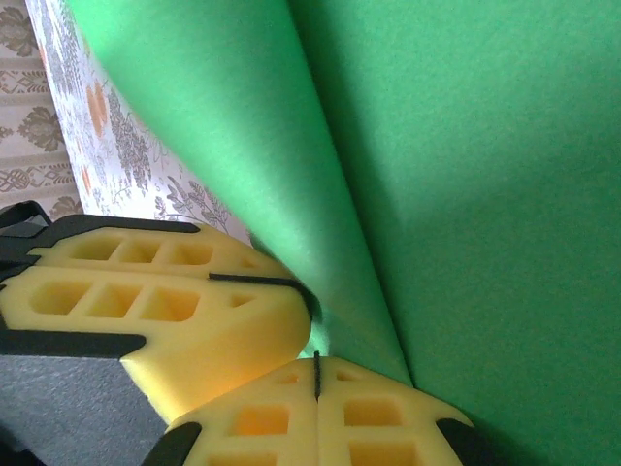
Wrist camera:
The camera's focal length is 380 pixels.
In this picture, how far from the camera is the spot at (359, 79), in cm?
6.5 cm

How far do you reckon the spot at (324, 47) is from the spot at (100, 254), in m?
0.076 m

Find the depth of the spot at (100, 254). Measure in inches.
3.9 in

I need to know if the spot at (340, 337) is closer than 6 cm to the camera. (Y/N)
N

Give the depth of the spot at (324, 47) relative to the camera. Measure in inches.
2.7 in

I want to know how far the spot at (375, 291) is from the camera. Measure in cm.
7.3 cm

